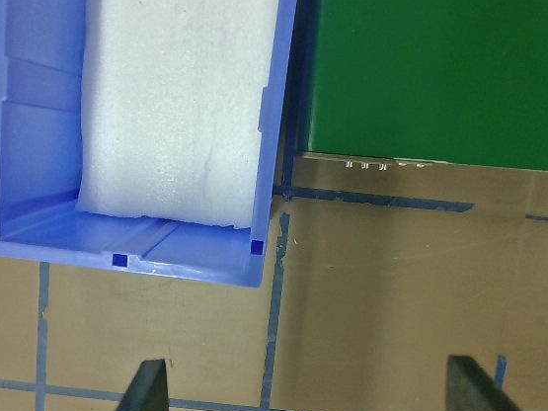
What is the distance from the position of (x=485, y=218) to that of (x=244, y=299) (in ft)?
0.830

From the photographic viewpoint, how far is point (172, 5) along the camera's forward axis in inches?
15.63

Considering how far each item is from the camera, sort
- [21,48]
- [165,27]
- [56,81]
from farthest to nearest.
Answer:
[165,27] > [56,81] > [21,48]

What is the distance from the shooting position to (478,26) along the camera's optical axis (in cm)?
35.9

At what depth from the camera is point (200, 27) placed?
0.399 meters

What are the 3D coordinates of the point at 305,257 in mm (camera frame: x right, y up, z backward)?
(32, -52, -460)

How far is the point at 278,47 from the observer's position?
0.982 feet

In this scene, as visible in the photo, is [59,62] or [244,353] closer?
[59,62]

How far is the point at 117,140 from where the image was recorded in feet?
1.351

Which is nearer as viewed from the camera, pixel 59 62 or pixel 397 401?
pixel 59 62

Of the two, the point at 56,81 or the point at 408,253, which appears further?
the point at 408,253

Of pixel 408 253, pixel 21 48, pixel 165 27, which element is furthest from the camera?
pixel 408 253

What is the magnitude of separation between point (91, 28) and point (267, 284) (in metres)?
0.288

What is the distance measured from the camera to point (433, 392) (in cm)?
48.2

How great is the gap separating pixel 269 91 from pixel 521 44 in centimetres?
21.2

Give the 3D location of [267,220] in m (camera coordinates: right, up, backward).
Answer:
(-0.005, -0.011, -0.317)

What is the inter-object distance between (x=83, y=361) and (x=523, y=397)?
1.522 feet

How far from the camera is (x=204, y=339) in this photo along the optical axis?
47.4 cm

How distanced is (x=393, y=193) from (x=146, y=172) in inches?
9.31

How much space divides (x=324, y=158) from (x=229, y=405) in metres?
0.288

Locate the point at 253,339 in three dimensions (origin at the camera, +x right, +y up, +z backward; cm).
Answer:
(-2.1, -13.8, -47.4)

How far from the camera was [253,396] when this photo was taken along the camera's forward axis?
48.3cm

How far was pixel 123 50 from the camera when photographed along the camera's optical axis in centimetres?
40.2
